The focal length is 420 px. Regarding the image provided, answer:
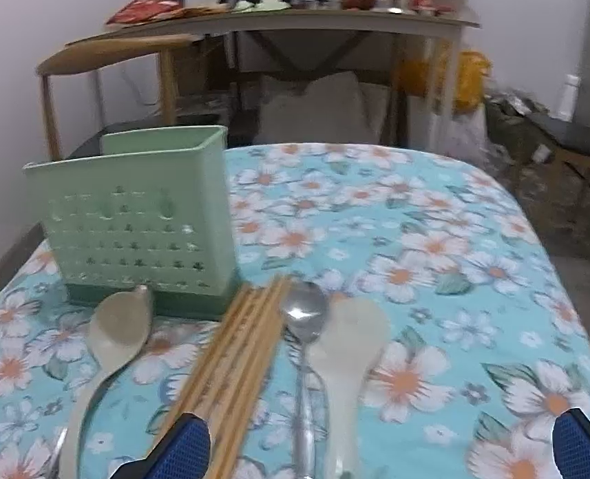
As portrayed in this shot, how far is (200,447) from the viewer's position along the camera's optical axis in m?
0.10

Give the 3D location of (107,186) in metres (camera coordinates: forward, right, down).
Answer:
(0.294, -0.142, -0.042)

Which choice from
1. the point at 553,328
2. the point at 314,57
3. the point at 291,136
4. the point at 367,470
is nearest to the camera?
the point at 367,470

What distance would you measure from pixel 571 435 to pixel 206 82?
6.659ft

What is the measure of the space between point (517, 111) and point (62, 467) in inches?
86.72

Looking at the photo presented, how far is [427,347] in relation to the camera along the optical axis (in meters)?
0.28

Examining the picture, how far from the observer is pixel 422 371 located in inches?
10.19

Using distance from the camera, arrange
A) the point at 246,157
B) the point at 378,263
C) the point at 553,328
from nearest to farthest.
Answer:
the point at 553,328 < the point at 378,263 < the point at 246,157

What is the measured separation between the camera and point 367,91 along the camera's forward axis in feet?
5.42

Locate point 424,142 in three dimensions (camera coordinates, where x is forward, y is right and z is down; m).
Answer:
(1.894, 0.588, -0.470)

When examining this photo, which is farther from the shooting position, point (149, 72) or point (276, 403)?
point (149, 72)

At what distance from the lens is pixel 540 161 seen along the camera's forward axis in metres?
2.01

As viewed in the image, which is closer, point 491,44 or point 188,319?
point 188,319

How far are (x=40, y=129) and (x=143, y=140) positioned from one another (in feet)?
5.73

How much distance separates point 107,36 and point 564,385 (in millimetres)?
1384

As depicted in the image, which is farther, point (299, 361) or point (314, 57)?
point (314, 57)

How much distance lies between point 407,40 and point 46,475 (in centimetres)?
212.5

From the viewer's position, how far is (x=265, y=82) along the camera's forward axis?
1666mm

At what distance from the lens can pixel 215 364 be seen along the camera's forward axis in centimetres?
27.9

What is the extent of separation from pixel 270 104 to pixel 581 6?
72.60 inches

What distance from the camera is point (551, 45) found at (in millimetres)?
1895

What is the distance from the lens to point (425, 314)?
305 mm

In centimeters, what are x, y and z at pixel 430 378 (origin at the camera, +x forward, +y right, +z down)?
(25.4, 8.7, 9.0)
